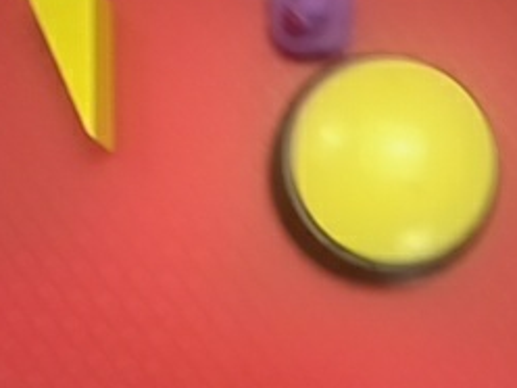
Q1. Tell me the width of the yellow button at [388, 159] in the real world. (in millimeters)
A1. About 76 millimeters

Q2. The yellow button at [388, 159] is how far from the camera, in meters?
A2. About 0.242 meters

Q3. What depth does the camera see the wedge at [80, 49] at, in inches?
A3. About 9.5 inches

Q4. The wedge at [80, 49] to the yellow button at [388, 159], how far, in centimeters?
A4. About 11.6 centimeters

